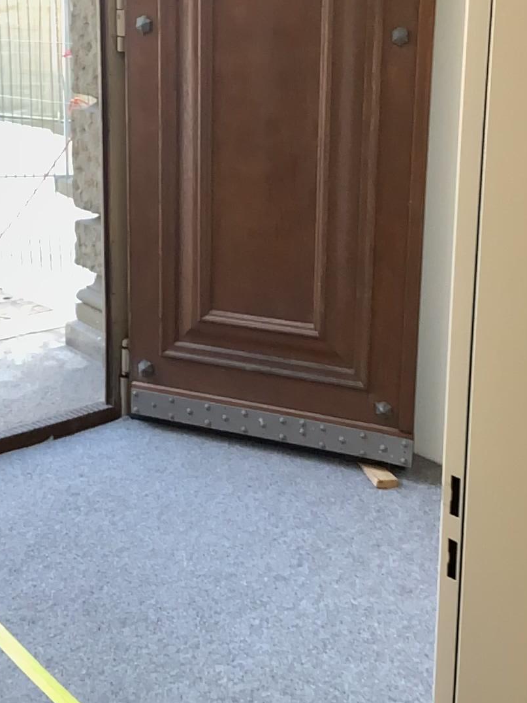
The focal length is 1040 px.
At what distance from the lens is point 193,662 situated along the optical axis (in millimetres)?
2679

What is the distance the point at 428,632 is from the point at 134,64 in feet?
7.31

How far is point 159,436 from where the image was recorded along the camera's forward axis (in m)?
4.03

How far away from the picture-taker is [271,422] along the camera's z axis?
3.85 m

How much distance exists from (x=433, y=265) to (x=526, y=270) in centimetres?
234

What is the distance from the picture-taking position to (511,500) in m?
1.17

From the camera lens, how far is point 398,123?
3327 millimetres

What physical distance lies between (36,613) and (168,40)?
76.5 inches

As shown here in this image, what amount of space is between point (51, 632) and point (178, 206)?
61.9 inches

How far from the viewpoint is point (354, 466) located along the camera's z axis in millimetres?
3740

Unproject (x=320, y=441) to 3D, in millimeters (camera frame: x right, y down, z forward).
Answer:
(205, 319, 3764)

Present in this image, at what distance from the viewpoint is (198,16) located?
138 inches

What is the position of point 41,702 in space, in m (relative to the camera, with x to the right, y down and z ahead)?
(-0.51, 0.80, 2.56)

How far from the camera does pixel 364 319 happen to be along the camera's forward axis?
141 inches

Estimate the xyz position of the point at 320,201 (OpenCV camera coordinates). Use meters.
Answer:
(0.19, -0.51, 3.51)

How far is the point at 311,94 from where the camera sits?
342cm
